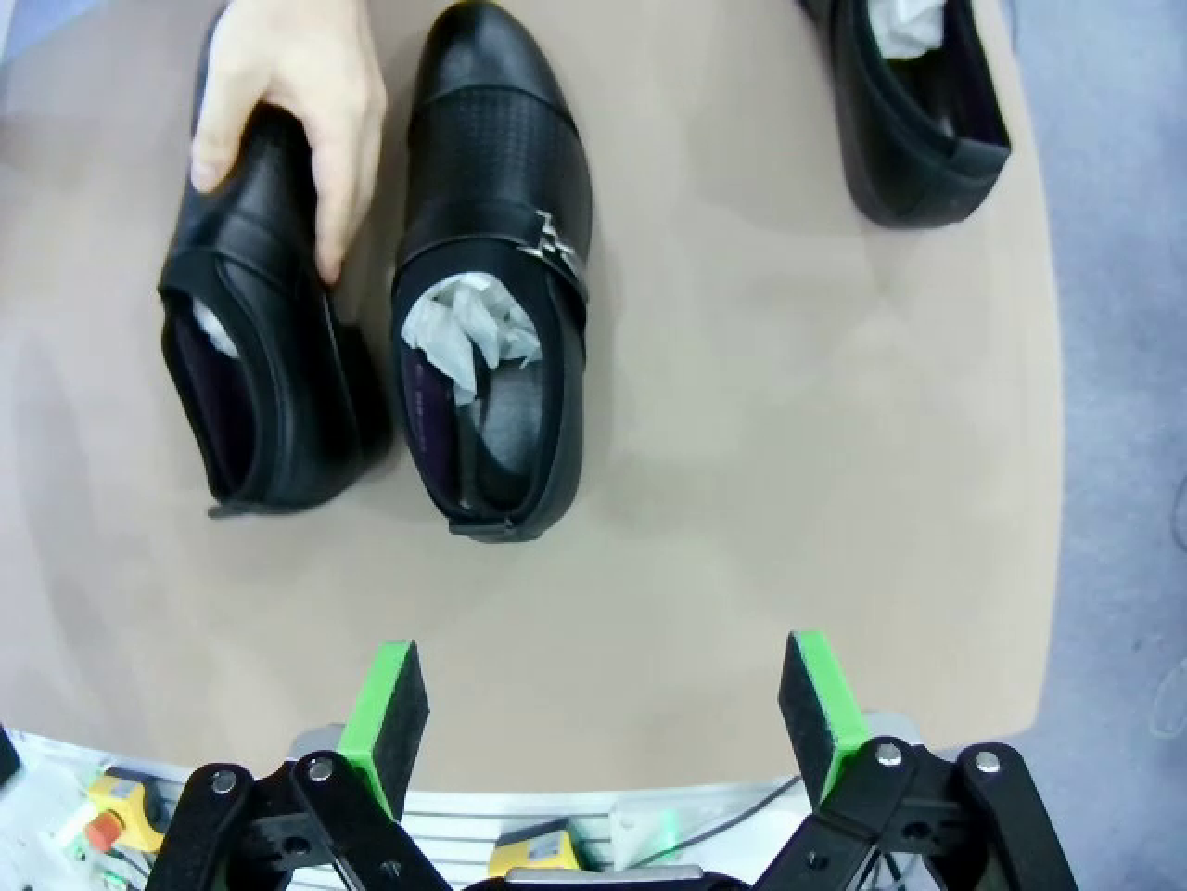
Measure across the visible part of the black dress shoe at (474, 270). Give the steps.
Real size ≈ 7.5 cm
Opposite edges: (400, 267), (583, 275)
Size in the image = √((583 − 400)² + (275 − 267)²) = 183 px
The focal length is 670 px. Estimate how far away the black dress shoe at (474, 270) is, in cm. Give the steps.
Depth = focal length × real size / size in the image = 670 × 7.5 / 183 = 27.5 cm
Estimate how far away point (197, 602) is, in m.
0.384
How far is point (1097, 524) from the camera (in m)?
1.195
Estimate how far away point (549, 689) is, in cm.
37.3
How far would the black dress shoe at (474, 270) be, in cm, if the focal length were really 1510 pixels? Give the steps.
Depth = focal length × real size / size in the image = 1510 × 7.5 / 183 = 61.9 cm
